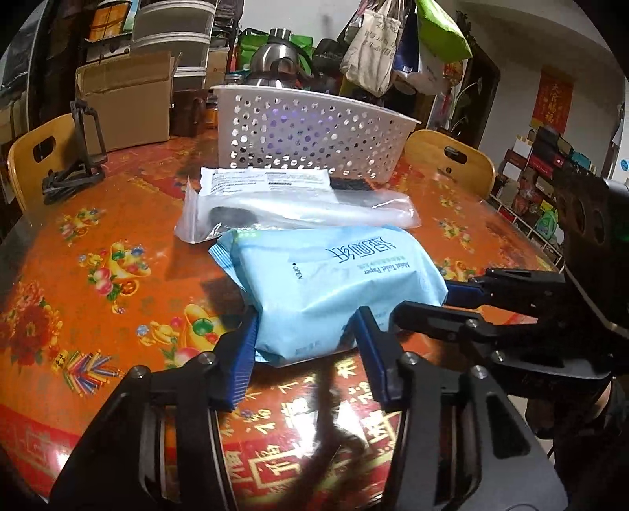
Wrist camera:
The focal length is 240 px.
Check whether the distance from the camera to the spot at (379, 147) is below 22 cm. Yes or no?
No.

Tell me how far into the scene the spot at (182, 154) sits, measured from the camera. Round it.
About 36 cm.

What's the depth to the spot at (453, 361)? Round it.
About 14 cm.

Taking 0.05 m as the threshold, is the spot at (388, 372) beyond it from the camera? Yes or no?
Yes.

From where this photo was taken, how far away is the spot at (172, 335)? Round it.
About 13 cm.

